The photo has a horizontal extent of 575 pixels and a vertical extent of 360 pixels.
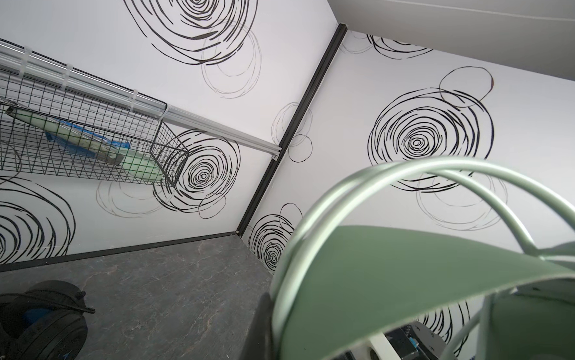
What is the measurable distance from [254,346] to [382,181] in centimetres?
6.8

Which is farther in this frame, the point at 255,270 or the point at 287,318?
the point at 255,270

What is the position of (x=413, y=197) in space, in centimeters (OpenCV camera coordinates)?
(39.5, 5.2, 70.0)

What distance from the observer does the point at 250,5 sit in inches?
22.73

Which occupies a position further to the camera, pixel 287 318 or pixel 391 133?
pixel 391 133

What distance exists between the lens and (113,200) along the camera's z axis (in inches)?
22.87

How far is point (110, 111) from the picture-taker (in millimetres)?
451

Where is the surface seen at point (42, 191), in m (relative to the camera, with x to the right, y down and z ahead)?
(-0.550, 0.023, 0.463)

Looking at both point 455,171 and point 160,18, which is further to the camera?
point 160,18

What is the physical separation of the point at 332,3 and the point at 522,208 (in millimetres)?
816

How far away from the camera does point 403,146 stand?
0.73 meters

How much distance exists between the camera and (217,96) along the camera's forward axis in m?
0.64

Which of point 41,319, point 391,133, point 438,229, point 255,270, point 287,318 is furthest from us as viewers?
point 255,270

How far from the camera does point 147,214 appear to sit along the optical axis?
0.67 meters

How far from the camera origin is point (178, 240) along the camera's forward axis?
30.92 inches

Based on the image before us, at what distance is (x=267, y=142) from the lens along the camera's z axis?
0.89 meters

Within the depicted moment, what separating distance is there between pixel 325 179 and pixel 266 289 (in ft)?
1.46

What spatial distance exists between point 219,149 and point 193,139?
4.11 inches

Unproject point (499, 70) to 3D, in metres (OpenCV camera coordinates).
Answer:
(0.584, -0.281, 0.622)

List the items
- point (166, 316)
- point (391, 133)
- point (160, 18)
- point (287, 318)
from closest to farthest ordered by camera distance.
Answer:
1. point (287, 318)
2. point (160, 18)
3. point (166, 316)
4. point (391, 133)

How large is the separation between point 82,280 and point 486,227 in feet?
3.39

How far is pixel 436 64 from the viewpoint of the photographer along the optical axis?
70.2cm

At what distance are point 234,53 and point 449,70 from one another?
649 millimetres
